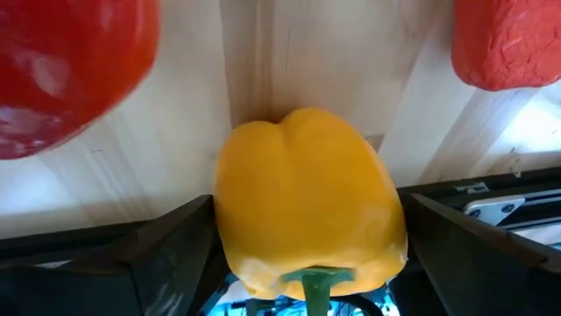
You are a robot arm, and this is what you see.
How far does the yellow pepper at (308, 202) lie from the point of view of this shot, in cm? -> 8.2cm
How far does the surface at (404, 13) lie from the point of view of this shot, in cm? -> 11.3cm
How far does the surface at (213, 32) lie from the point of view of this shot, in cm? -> 10.5cm
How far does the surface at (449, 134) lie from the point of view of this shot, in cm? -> 17.5cm
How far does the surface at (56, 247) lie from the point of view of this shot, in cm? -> 16.5cm
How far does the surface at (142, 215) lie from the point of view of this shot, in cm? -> 17.6cm
